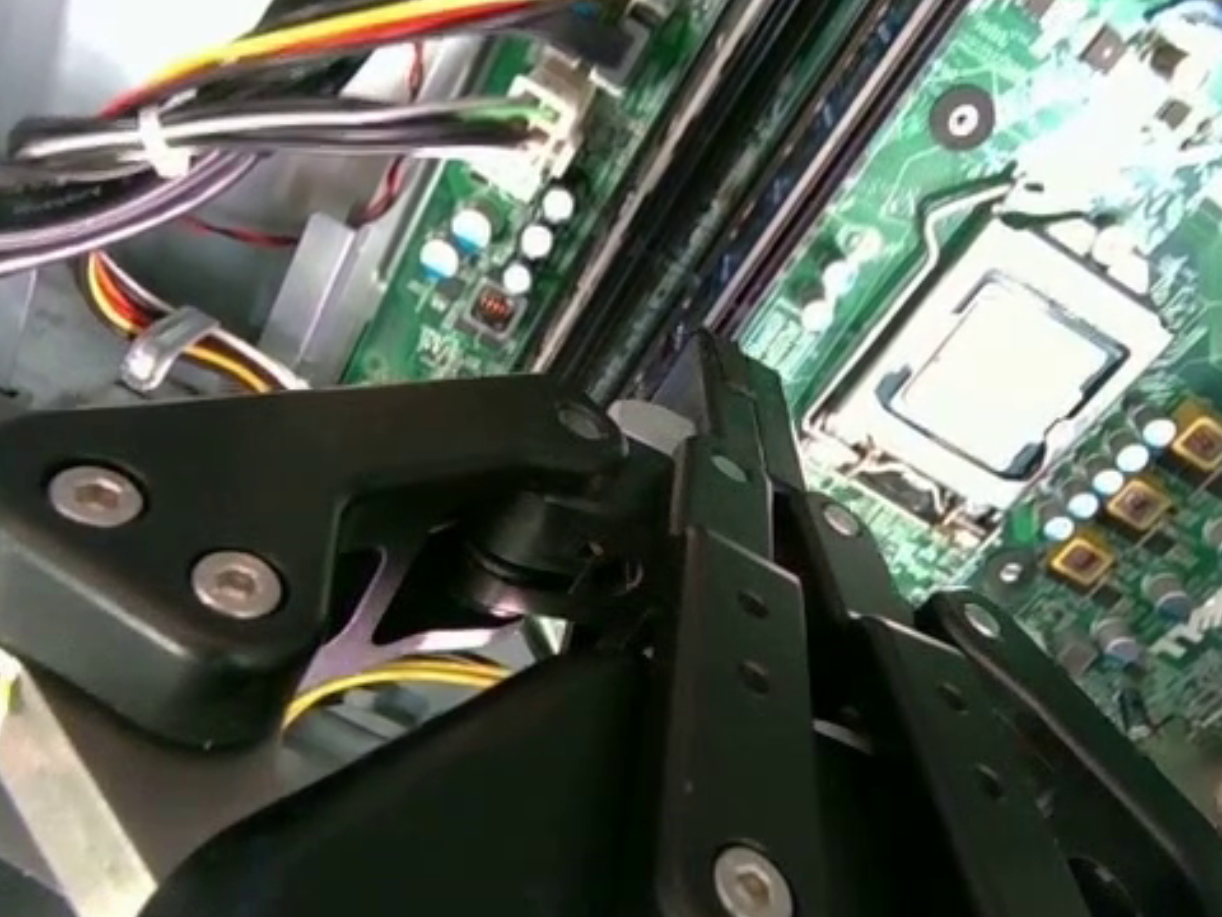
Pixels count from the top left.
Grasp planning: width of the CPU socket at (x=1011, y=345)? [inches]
2.2
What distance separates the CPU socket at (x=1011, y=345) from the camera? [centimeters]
20.2
